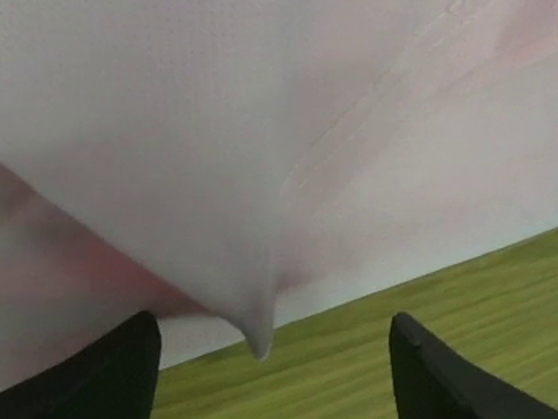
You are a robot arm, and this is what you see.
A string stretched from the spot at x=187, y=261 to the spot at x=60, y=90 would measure 5.1 cm.
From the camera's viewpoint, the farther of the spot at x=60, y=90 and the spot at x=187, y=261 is the spot at x=187, y=261.
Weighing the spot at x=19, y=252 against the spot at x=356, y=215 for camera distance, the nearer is the spot at x=19, y=252.
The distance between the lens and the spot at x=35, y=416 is 8.3 cm.
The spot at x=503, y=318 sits 23.2 cm from the camera.
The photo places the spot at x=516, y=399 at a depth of 8.9 cm.
